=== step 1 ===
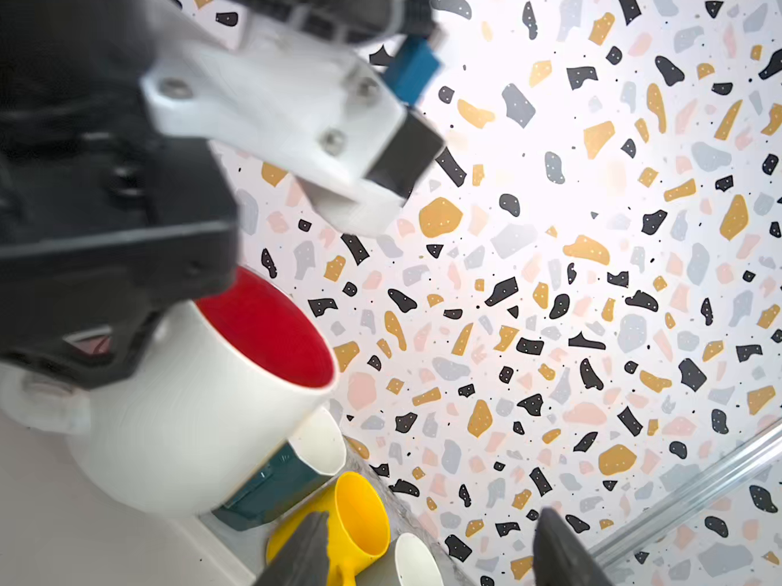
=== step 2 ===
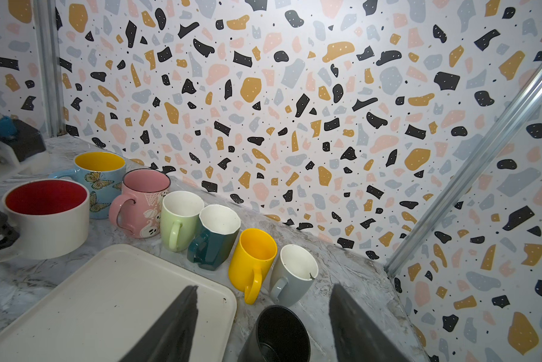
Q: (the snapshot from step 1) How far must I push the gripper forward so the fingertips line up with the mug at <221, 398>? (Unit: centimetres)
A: About 5.4 cm.
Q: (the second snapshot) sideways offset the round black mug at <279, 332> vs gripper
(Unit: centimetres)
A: 2.7 cm right.
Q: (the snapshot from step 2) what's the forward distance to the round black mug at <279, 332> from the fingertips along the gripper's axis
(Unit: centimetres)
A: About 12.2 cm.
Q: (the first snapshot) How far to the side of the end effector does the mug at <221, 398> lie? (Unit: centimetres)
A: 7.6 cm left.
